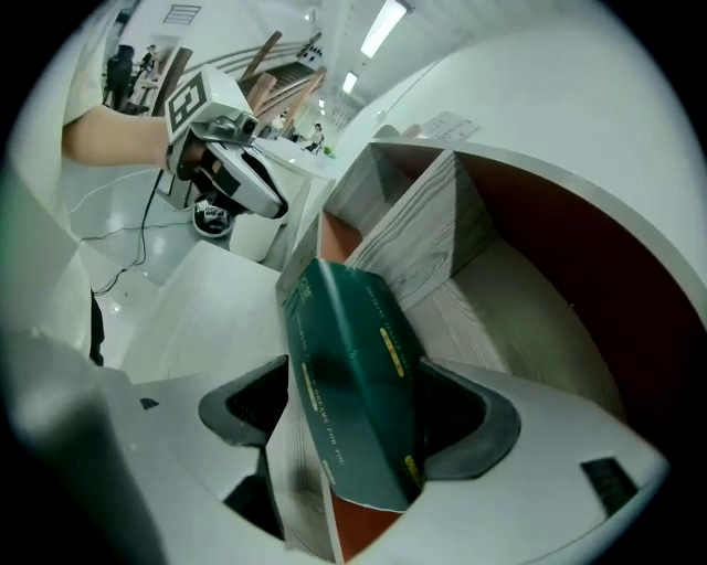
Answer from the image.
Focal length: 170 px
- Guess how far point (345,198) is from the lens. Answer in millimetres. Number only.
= 418
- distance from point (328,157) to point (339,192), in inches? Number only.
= 34.2
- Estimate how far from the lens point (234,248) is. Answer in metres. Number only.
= 1.025
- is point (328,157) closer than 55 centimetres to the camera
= Nope
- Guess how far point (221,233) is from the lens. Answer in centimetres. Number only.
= 97.6
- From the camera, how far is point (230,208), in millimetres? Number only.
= 194
